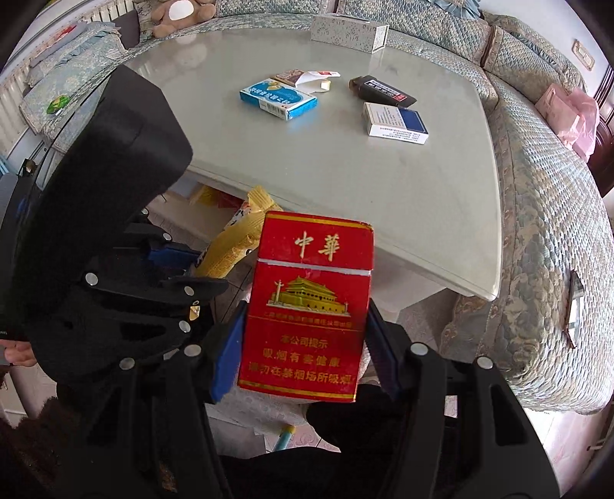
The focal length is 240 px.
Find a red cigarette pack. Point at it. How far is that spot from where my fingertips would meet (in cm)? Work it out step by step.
Where the fingertips would meet: at (309, 311), depth: about 12.9 cm
Red cigarette pack: at (303, 336), depth: about 10.0 cm
Ahead = object depth - fingertip depth = 10.0 - 12.9 = -2.9 cm
Right of the fingertips: about -0.3 cm
Down from the fingertips: about 0.4 cm
Straight-line distance = sqrt(ahead^2 + right^2 + down^2) = sqrt((-2.9)^2 + (-0.3)^2 + 0.4^2) = 2.9 cm
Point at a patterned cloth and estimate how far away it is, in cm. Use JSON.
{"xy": [484, 328], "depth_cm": 35.9}
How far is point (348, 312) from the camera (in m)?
0.10
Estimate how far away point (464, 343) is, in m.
0.40
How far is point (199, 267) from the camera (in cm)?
15.7
